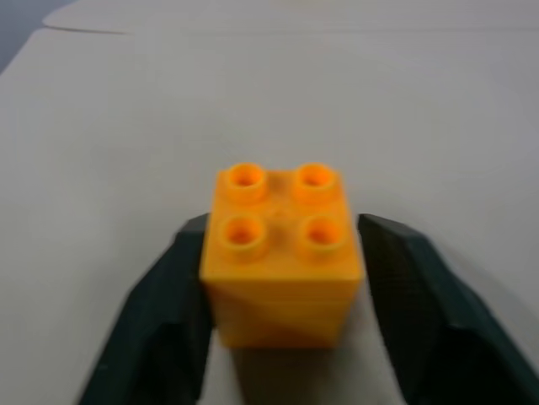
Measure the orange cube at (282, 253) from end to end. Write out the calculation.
Physical size ≈ 4.6 cm
Edge pixels: (282, 171), (282, 347)
Size in pixels = 347 - 171 = 176 px
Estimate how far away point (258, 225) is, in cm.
7.3
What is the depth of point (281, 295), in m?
0.07
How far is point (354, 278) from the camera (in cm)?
6.6
